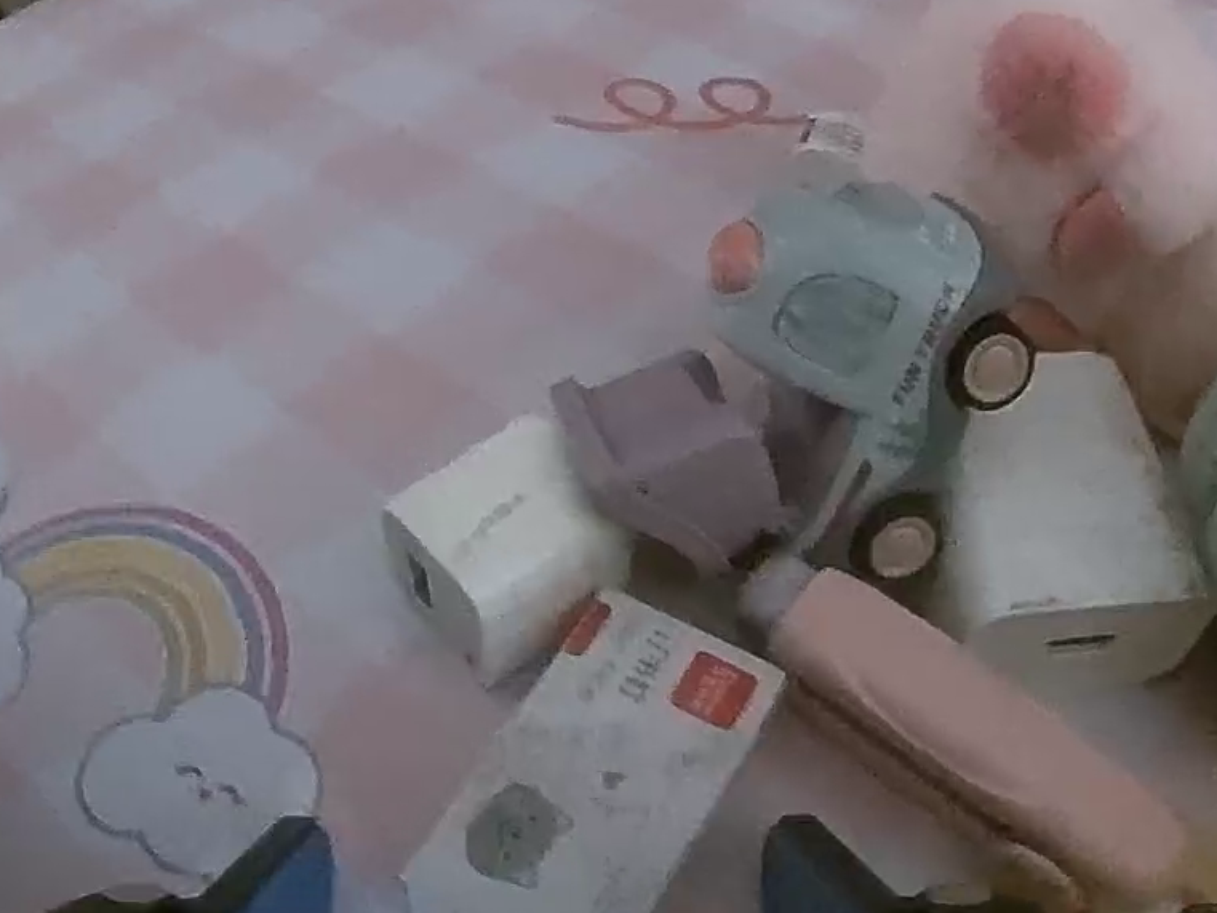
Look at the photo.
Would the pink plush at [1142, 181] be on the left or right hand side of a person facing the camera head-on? left
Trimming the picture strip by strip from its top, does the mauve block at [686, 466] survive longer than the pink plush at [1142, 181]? yes
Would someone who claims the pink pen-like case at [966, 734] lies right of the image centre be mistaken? no
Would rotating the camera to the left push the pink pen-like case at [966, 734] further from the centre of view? yes
